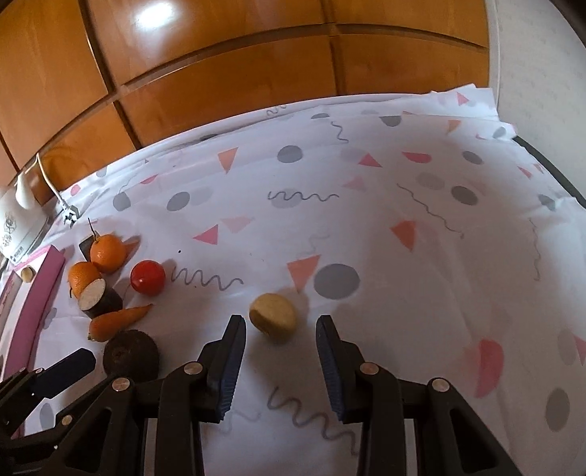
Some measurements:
<question>Estimate the camera's range to point x=268, y=54.</question>
<answer>Looks like 316 mm.</answer>
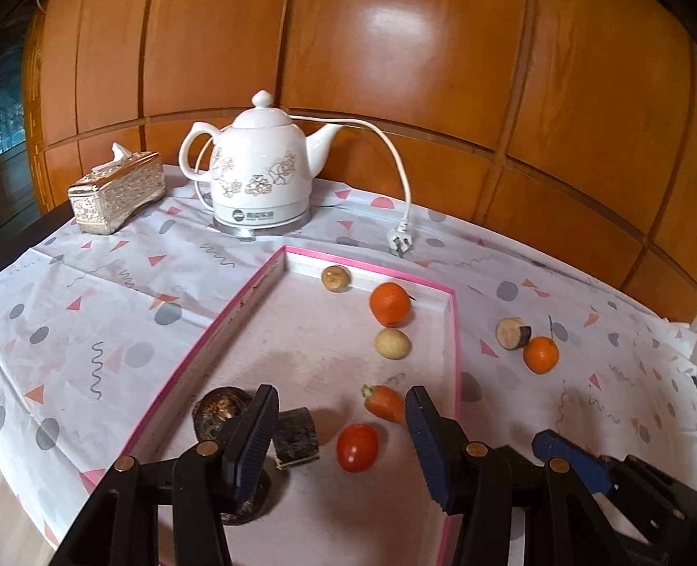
<question>Estimate the camera's range to point x=460, y=311.</question>
<answer>Looks like 306 mm.</answer>
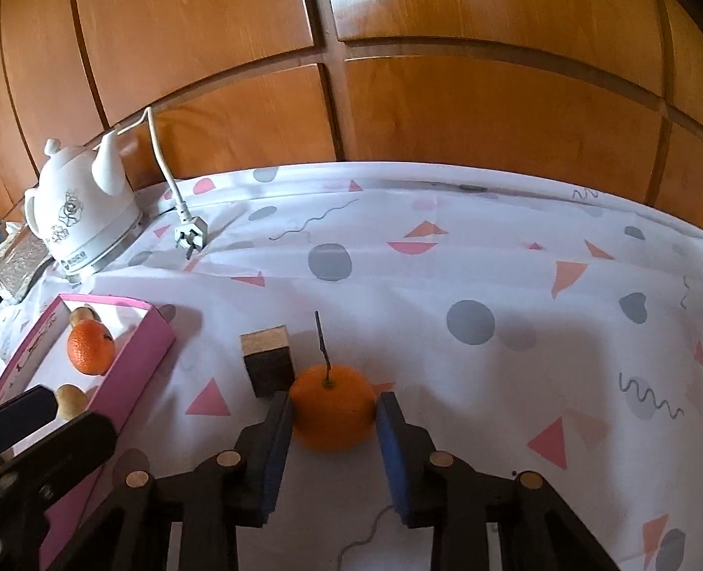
<question>Estimate the camera's range to point x=430, y=447.</question>
<answer>Looks like 84 mm.</answer>
